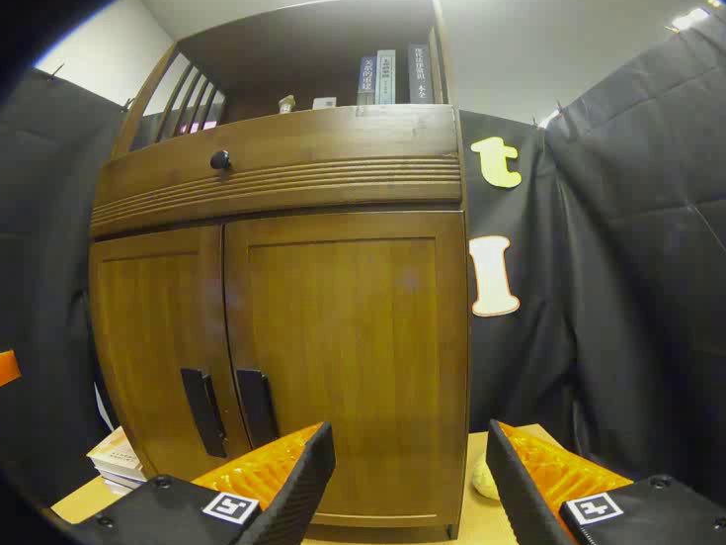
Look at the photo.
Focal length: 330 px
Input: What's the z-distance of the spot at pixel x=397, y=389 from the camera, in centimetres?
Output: Roughly 33.4 centimetres from the viewpoint.
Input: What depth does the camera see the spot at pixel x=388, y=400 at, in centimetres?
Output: Somewhere near 33.5 centimetres.
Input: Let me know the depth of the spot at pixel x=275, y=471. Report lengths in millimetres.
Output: Maybe 95 millimetres.
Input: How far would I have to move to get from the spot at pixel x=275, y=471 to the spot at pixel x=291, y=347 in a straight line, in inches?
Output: It comes to 10.1 inches.
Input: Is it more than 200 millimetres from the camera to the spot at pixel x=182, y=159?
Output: Yes.
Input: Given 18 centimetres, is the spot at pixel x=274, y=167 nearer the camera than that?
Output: No.
